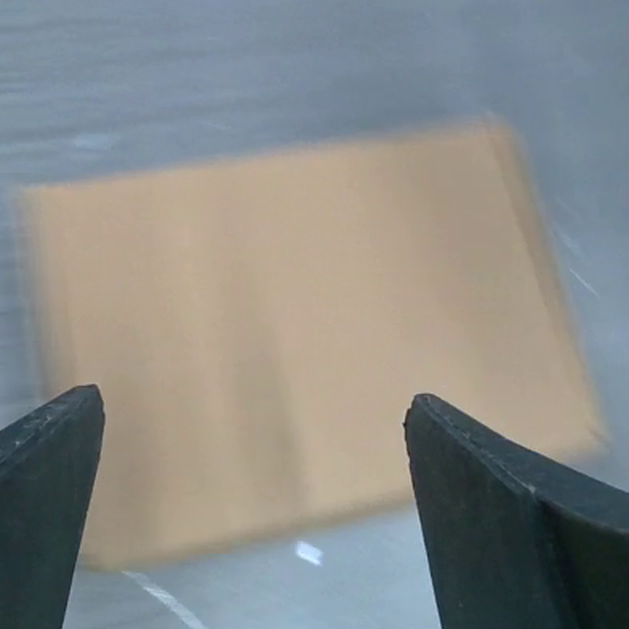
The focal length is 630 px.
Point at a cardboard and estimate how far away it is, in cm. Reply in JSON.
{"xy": [258, 311], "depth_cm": 30.4}
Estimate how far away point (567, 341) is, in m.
0.320
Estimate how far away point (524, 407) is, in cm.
30.9
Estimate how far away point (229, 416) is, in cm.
29.1
